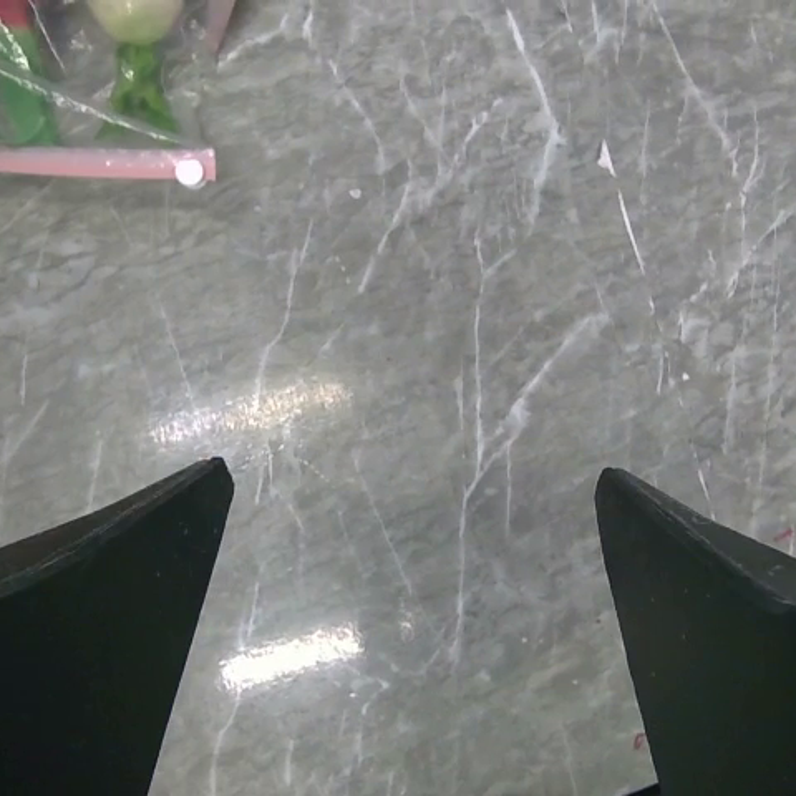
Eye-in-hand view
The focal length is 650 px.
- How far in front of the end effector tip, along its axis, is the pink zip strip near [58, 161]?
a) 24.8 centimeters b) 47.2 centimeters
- a)
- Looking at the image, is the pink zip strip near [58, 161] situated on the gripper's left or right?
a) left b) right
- a)
